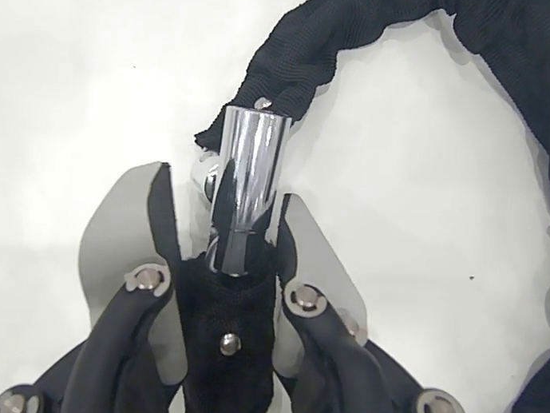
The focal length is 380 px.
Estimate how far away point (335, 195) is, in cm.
14.5
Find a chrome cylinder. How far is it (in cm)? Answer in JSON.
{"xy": [253, 143], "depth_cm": 11.2}
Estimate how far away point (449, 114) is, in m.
0.15
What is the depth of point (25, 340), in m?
0.14
